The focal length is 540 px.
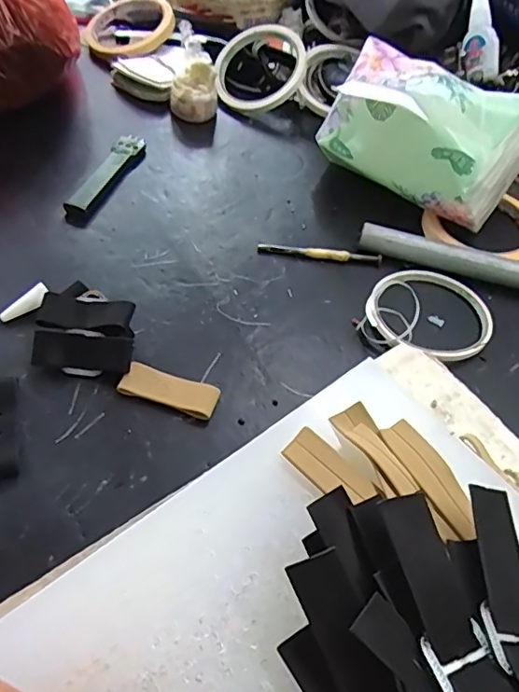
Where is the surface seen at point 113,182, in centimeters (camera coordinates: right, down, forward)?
(-12.0, -13.4, 44.6)

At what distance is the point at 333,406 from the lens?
28.5cm

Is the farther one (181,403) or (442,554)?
(181,403)

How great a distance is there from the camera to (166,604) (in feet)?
0.739

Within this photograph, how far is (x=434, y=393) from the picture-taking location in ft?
1.052

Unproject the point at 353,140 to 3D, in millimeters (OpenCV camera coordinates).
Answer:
(74, -163, 431)

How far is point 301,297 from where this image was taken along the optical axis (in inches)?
15.67

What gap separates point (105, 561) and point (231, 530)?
0.056 metres

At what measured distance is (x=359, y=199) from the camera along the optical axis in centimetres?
46.6

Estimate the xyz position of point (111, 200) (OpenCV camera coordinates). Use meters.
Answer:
(-0.120, -0.118, 0.441)

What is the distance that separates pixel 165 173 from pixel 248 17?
24.1 centimetres

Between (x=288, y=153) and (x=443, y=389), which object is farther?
(x=288, y=153)

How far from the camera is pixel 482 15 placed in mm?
444

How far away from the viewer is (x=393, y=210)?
18.17 inches

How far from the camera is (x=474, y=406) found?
0.318 meters

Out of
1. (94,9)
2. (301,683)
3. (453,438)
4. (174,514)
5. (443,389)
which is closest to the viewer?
(301,683)

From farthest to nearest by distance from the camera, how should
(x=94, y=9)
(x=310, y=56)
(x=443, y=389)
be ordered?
1. (x=94, y=9)
2. (x=310, y=56)
3. (x=443, y=389)

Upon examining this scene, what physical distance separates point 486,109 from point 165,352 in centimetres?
27.9

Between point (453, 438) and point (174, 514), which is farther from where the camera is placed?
point (453, 438)

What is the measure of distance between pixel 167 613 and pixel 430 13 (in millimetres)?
512

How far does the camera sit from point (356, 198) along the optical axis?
467 millimetres

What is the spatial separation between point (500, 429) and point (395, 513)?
0.124 metres

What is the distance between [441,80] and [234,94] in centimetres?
22.4
